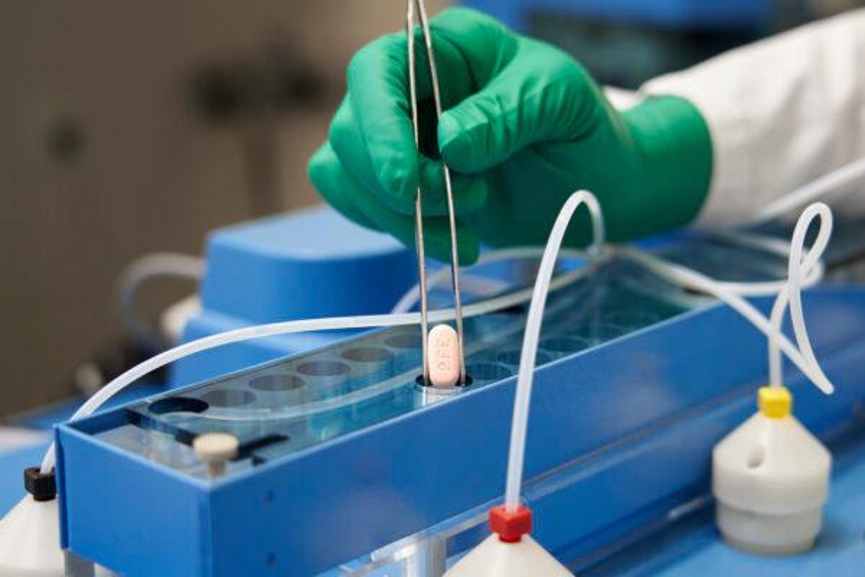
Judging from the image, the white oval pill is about 22 mm long.
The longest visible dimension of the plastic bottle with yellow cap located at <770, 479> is 66 mm.
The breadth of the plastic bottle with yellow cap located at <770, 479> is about 46 mm.
